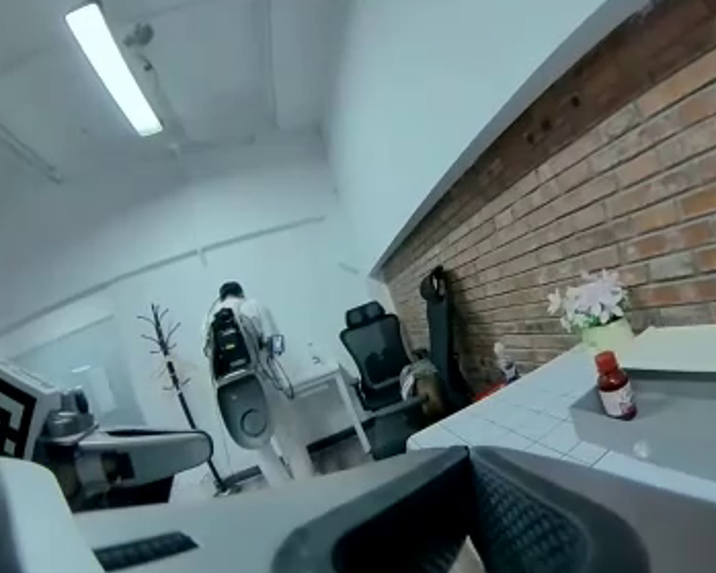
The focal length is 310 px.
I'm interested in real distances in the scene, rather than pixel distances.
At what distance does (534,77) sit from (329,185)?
2840 mm

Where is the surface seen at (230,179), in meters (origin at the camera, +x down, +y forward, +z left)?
(-1.064, 3.207, 1.329)

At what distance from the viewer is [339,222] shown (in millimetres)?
3200

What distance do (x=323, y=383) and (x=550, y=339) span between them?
2.042 m

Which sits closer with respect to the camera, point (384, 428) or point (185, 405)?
point (384, 428)

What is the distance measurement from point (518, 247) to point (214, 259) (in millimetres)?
2846

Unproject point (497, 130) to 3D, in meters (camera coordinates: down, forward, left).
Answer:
(-0.480, 0.810, -0.388)

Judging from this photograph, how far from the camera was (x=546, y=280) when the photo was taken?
0.860 metres

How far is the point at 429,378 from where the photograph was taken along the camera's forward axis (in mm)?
1448

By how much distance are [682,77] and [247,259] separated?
3222 mm

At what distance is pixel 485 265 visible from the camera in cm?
121.3

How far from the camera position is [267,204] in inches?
125.41

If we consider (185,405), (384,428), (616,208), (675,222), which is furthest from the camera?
(185,405)

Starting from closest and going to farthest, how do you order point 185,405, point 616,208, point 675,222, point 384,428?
point 675,222 < point 616,208 < point 384,428 < point 185,405

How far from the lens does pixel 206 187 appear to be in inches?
124.94

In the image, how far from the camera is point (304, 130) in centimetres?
335.4

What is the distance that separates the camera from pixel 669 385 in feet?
0.894

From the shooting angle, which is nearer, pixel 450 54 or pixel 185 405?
pixel 450 54

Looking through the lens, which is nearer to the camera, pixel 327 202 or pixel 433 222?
pixel 433 222

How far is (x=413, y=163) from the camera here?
1319 millimetres

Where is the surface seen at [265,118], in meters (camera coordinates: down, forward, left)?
(-1.706, 3.145, 1.028)

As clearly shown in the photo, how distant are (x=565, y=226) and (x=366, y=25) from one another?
1.529 meters

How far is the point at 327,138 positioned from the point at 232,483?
3.426m
